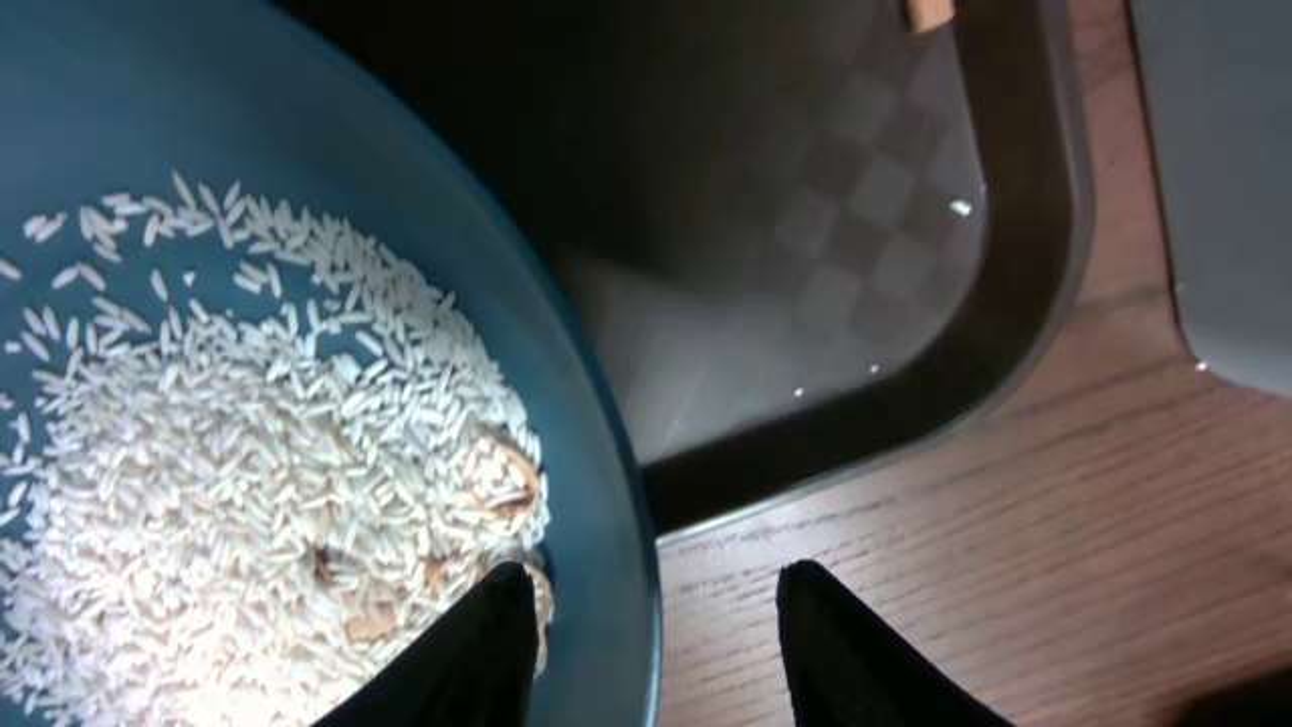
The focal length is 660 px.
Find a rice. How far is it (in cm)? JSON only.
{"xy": [293, 491], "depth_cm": 13.3}
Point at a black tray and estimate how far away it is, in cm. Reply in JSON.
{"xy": [788, 174], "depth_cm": 13.7}
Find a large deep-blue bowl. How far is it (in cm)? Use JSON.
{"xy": [194, 87], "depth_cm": 11.1}
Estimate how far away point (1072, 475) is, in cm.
16.7
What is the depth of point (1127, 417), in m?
0.162
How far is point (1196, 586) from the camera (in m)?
0.179
